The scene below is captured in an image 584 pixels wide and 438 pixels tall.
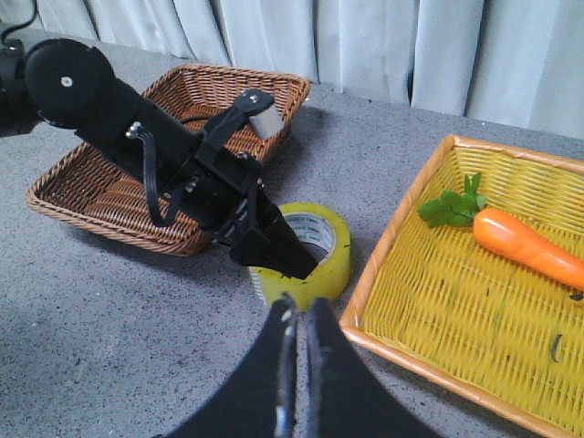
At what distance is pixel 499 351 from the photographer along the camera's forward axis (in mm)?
391

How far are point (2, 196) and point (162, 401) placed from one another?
0.421 meters

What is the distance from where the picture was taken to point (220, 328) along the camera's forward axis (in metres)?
0.449

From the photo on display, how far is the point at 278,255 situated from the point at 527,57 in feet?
1.404

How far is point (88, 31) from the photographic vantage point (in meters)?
0.977

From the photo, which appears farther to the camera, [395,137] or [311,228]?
[395,137]

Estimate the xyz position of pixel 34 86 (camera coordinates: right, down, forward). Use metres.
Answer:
(-0.160, -0.076, 0.276)

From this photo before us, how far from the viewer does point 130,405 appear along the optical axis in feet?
1.325

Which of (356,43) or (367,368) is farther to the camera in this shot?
(356,43)

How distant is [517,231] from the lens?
1.431 feet

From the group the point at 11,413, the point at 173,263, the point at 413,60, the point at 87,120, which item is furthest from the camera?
the point at 413,60

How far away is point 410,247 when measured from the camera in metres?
0.444

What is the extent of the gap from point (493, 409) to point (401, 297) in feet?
0.438

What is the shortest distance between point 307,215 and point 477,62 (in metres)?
0.334

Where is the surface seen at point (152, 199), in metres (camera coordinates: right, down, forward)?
(-0.097, -0.007, 0.305)

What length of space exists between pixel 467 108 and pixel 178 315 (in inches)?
19.31

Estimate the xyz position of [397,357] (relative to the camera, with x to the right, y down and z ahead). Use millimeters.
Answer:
(77, 112, 339)

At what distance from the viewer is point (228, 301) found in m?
0.470

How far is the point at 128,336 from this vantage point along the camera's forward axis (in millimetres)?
455

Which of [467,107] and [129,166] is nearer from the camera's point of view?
[129,166]

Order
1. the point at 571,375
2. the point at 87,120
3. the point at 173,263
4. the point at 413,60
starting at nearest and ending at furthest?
the point at 87,120 < the point at 571,375 < the point at 173,263 < the point at 413,60

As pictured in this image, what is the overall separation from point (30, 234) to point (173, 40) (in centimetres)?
45.5

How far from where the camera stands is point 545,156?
0.471 metres
